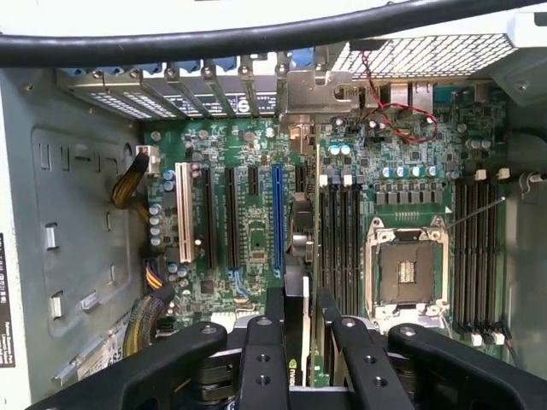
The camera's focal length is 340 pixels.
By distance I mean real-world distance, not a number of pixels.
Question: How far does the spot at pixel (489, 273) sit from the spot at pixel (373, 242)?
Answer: about 0.111 meters

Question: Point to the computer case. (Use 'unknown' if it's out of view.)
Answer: (69, 256)

